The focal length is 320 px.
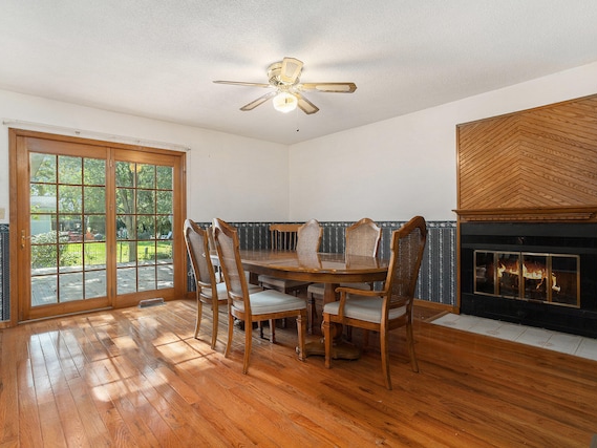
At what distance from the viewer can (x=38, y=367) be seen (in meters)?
2.26

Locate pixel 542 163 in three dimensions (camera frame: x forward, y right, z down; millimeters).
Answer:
(3140, 2346, -585)

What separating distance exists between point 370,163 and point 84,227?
148 inches

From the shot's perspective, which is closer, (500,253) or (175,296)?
(500,253)

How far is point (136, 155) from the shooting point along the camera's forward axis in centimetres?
411

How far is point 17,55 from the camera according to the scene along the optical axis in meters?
2.51

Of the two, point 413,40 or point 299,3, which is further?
point 413,40

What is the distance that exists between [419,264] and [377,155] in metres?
2.62

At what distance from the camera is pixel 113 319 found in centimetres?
345

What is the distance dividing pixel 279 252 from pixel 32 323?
106 inches

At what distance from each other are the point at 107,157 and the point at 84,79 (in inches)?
44.4

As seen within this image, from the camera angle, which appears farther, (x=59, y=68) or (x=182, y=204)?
(x=182, y=204)

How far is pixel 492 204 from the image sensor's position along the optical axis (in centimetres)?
345

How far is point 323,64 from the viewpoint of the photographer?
2763mm

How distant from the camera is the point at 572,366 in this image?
233cm

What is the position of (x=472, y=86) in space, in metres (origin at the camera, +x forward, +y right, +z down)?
(3.34, 1.79, -1.41)

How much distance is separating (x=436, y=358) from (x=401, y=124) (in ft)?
9.63

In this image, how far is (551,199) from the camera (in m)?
3.09

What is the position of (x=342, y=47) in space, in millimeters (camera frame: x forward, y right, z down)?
(2508, 341, -1371)

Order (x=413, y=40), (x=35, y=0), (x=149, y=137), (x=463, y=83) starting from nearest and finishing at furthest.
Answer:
(x=35, y=0), (x=413, y=40), (x=463, y=83), (x=149, y=137)

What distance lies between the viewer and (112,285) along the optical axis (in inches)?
154

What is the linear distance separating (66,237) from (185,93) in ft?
6.96

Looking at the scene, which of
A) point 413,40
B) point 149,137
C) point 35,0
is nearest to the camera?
point 35,0
